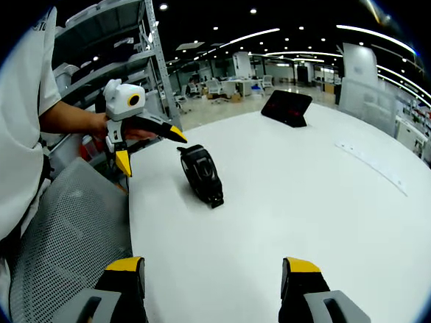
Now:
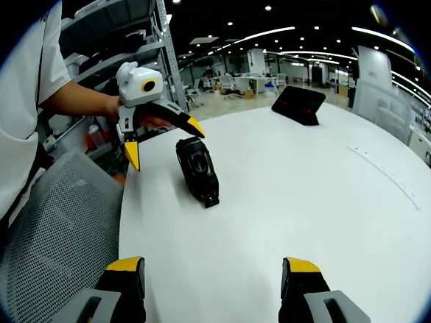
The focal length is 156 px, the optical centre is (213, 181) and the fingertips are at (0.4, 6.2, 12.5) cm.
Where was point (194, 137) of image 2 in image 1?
[197, 145]
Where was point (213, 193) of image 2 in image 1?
[218, 194]
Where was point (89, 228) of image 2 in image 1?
[98, 237]
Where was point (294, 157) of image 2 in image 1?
[286, 157]
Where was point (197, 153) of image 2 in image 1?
[202, 159]
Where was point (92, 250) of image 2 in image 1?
[103, 258]
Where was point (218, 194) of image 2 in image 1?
[222, 195]
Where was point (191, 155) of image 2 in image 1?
[197, 162]
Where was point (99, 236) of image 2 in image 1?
[108, 244]
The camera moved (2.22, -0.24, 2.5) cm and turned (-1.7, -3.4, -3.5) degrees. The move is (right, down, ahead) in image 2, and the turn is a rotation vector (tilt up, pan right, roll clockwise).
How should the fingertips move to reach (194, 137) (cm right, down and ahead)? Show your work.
In image 1: (197, 145)
Lens distortion: small
With the camera's turn undone = (197, 145) rotated by (1.7, 3.4, 3.5) degrees = (209, 140)
Parallax in x = 209 - 194 = 15 px
Pixels from centre = 209 - 213 = -4 px
Depth = (focal length * move right - pixels from centre * move ahead) / parallax = (156 * 2.22 - (-4) * 2.5) / 15 = (346.32 - (-10)) / 15 = 356.32 / 15 = 23.8 cm
Right of the camera ~ -3.1 cm
Down from the camera ~ -7.1 cm
From the fingertips = (right, down, depth) - fingertips = (-3.1, -7.1, 23.8) - (0.4, 6.2, 12.5) = (-3.5, -13.3, 11.3) cm
Between the fingers? no
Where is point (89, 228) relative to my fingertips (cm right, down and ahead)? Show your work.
In image 1: (98, 237)
Lens distortion: too large to triangulate
Depth by eye ~ 19.7 cm
Right of the camera ~ -21.4 cm
Down from the camera ~ 8.0 cm
From the fingertips = (right, down, depth) - fingertips = (-21.4, 8.0, 19.7) - (0.4, 6.2, 12.5) = (-21.8, 1.8, 7.2) cm
Between the fingers? no
